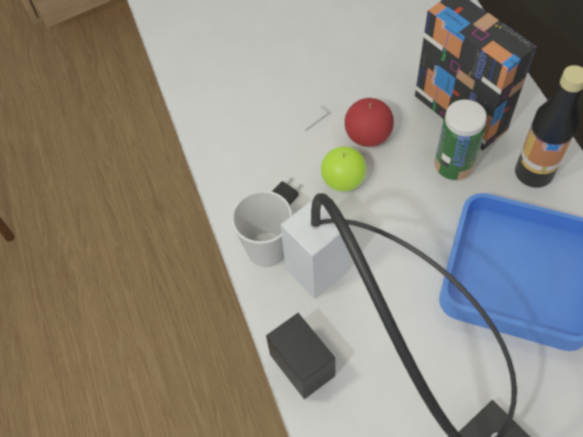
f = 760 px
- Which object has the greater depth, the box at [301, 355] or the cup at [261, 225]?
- the cup
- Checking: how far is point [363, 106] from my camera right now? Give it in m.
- ~1.184 m
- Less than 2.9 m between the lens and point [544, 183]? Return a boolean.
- true
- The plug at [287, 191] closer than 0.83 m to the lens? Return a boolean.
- false
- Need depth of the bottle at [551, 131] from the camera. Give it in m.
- ~1.060 m
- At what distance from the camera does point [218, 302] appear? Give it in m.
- ~2.078 m
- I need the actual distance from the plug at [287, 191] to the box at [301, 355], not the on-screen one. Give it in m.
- ~0.294 m
